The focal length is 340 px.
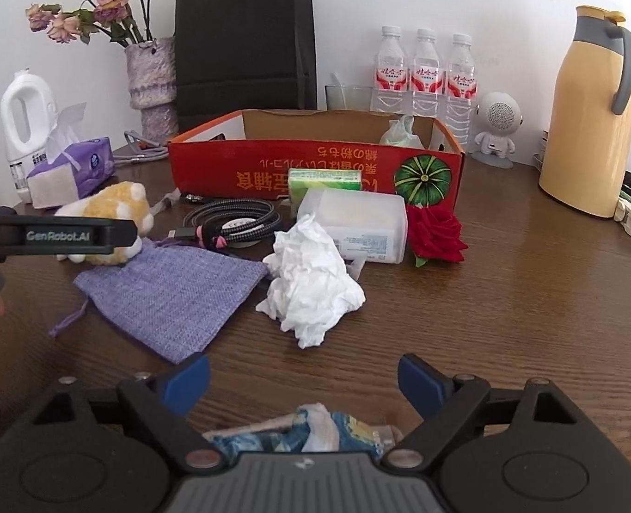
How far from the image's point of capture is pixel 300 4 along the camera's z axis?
47.0 cm

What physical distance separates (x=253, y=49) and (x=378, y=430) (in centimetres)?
58.4

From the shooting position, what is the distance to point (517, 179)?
0.483 meters

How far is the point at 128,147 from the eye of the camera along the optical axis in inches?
27.47

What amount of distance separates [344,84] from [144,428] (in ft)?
2.179

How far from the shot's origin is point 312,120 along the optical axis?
21.11 inches

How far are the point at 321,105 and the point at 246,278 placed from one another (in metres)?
0.515

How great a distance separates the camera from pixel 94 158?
445 mm

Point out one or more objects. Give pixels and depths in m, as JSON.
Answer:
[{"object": "green packet", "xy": [323, 181], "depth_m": 0.303}, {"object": "white plastic box", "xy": [360, 225], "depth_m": 0.252}, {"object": "purple cloth pouch", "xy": [170, 285], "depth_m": 0.241}, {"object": "red rose", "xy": [436, 231], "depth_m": 0.257}]

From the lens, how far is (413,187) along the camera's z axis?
1.100ft

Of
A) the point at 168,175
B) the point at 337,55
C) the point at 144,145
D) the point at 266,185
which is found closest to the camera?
the point at 266,185

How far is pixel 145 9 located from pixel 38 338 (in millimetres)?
622

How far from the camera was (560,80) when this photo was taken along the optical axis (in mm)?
364

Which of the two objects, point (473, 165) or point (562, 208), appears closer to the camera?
point (562, 208)

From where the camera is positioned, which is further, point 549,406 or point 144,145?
point 144,145

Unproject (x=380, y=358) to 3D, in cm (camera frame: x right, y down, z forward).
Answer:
(3.8, 5.9, 19.1)

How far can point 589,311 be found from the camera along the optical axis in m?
0.217

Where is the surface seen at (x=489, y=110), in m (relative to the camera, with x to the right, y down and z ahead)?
(0.297, -0.253, 0.498)
